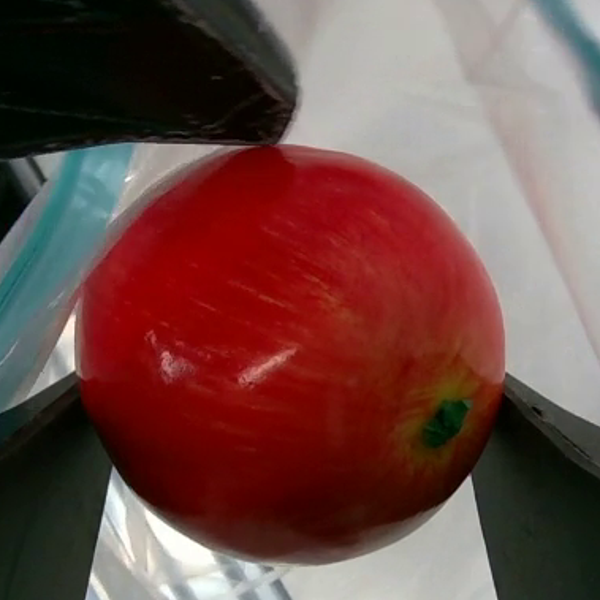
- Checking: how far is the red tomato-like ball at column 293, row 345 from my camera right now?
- Its depth is about 4 in.
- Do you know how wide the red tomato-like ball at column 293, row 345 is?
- About 3 in, judging by the image.
